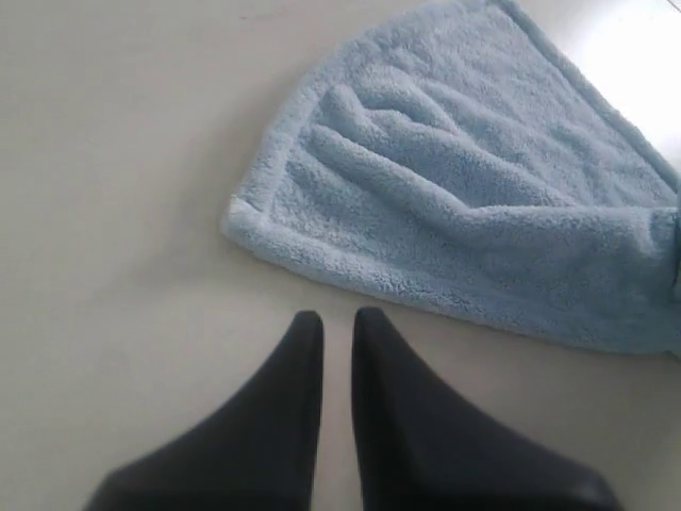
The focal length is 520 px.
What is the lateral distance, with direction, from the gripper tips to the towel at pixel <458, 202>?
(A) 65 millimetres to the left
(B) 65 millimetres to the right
(B)
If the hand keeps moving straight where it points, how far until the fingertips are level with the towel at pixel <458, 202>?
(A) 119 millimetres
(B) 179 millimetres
(B)
